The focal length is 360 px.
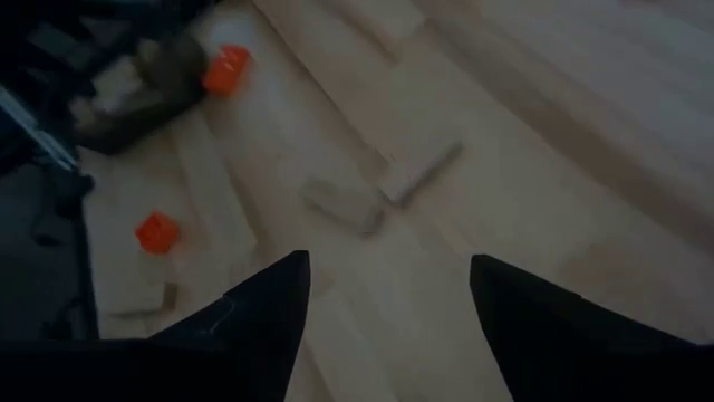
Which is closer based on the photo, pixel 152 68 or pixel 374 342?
pixel 374 342

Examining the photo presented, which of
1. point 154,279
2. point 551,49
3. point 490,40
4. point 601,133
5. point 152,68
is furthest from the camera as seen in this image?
point 152,68

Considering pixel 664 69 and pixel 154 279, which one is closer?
pixel 664 69

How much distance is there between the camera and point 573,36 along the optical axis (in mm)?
311

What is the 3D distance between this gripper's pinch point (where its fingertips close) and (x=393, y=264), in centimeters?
18.2

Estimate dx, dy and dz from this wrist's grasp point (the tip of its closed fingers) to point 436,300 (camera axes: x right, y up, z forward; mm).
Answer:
(46, -54, 156)

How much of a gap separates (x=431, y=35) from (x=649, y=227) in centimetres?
25.9

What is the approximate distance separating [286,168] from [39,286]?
338 millimetres

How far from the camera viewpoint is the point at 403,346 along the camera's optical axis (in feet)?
0.854

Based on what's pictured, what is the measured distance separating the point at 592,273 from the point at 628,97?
0.141 m

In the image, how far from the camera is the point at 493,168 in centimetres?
28.9

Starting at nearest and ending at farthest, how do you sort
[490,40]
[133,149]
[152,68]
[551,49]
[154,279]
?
1. [551,49]
2. [490,40]
3. [154,279]
4. [152,68]
5. [133,149]

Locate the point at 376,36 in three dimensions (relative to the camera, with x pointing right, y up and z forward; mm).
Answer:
(18, 183, 398)

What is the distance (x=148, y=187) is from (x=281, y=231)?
0.694ft

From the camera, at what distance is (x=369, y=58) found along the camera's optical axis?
388mm

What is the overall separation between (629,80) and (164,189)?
1.540 feet

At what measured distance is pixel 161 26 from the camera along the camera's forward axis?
0.456m

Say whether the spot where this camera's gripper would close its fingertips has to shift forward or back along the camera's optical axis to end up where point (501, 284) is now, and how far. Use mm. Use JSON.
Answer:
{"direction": "back", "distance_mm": 22}

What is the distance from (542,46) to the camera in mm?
318

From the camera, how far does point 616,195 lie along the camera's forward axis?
0.819ft

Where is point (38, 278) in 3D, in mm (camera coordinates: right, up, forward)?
(-389, -92, 434)

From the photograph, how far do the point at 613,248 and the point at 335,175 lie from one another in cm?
22.5

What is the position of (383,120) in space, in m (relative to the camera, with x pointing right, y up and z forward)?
(0.022, 0.079, 0.348)

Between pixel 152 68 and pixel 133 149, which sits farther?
pixel 133 149

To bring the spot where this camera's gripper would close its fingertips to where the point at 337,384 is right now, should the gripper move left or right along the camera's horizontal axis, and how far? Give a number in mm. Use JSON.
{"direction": "left", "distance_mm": 27}

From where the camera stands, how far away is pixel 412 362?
0.834ft

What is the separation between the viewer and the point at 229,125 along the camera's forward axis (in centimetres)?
42.6
